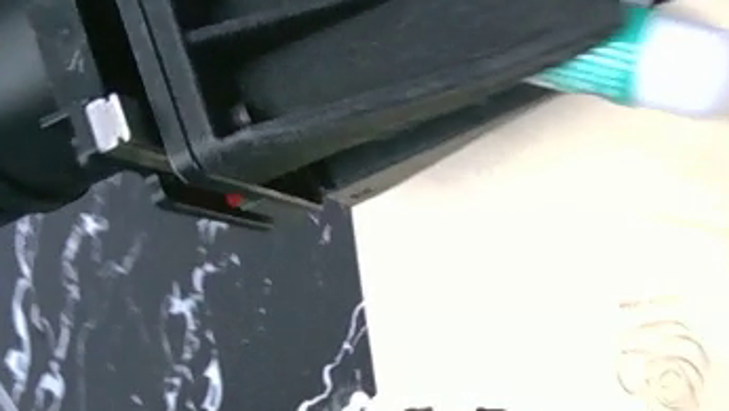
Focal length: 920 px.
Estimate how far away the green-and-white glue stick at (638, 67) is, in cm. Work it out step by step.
Real span ~ 1.8 cm
Opposite edges: (631, 103), (650, 11)
Apparent span = sqrt((650 - 631)**2 + (103 - 11)**2) = 94 px
Distance from the camera = focal length * real span / apparent span = 920 * 1.8 / 94 = 17.6 cm
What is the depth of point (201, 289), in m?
0.378
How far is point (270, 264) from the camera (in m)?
0.345
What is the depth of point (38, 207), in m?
0.209
